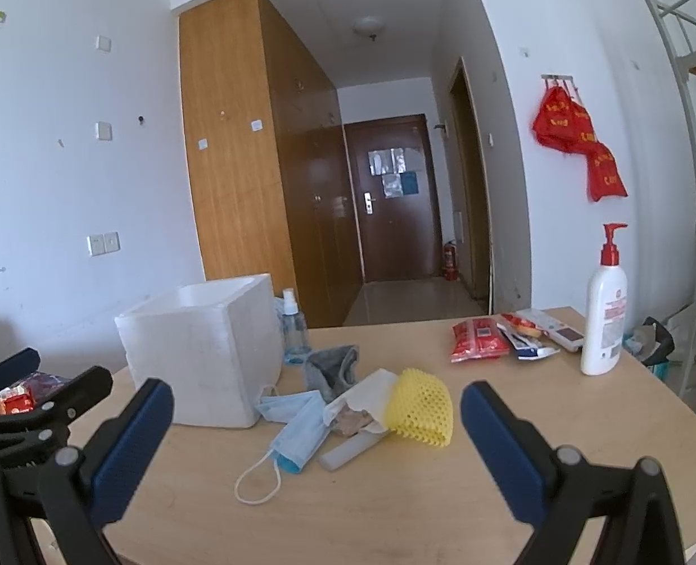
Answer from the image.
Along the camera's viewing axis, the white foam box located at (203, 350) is 14 in out.
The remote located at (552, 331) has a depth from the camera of 19 in.
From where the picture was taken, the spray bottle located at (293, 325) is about 22 in away.
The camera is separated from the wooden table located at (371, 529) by 9 in.
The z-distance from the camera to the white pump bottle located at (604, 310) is 14 in.
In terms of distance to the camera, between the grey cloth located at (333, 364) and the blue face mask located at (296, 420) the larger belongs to the grey cloth.
